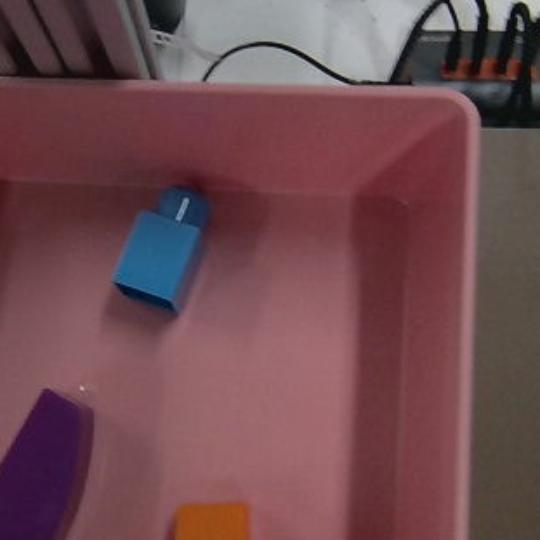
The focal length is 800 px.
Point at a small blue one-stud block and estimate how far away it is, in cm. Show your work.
Pixel: (160, 257)
Edge pixels: (145, 300), (184, 187)
Size in pixels = √((184 − 145)² + (300 − 187)²) = 120 px
Real size ≈ 5.9 cm
Distance from the camera = focal length × real size / size in pixels = 800 × 5.9 / 120 = 39.3 cm
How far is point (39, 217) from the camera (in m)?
0.425
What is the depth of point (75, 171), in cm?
41.4
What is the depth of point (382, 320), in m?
0.388
